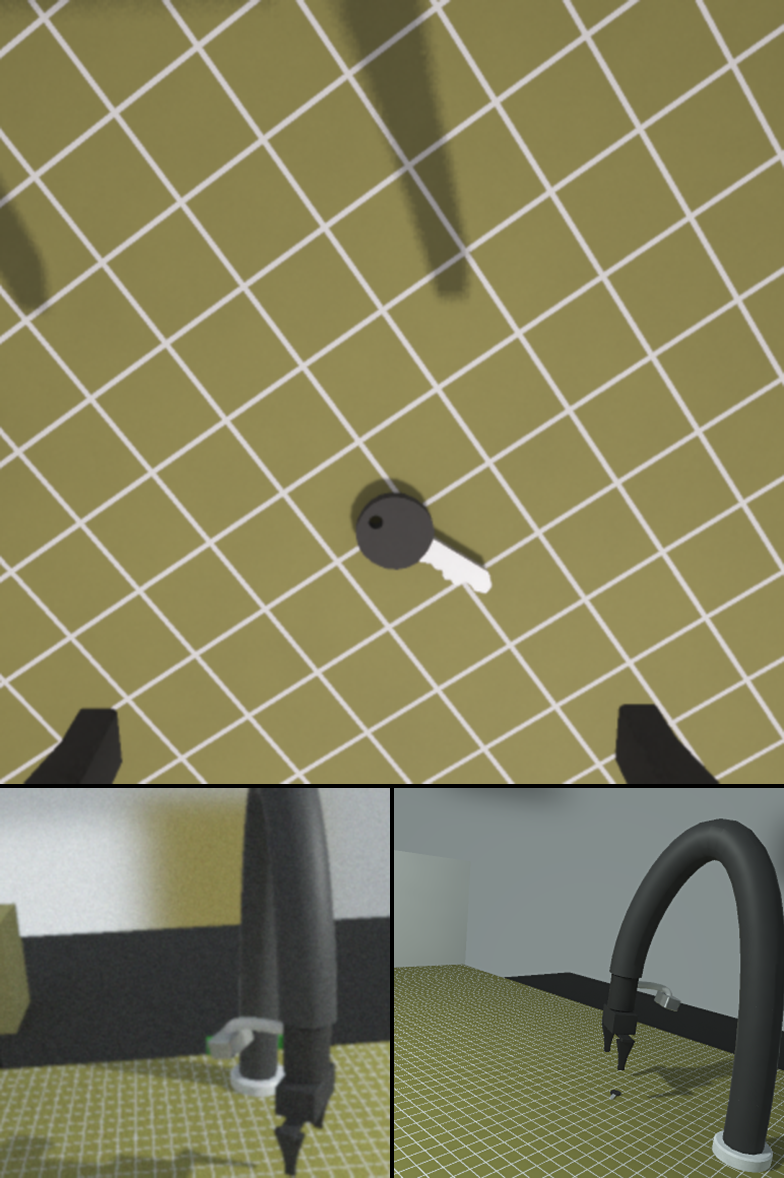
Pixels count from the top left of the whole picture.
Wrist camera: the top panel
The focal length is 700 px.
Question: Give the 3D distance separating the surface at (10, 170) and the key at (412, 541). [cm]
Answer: around 13.8cm

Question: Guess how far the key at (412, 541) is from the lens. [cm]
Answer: around 19.0cm

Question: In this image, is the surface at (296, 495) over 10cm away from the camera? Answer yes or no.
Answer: yes

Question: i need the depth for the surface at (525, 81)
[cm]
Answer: around 16.8cm

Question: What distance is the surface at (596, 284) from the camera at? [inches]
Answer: around 7.1in

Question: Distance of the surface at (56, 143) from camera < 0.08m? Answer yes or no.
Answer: no

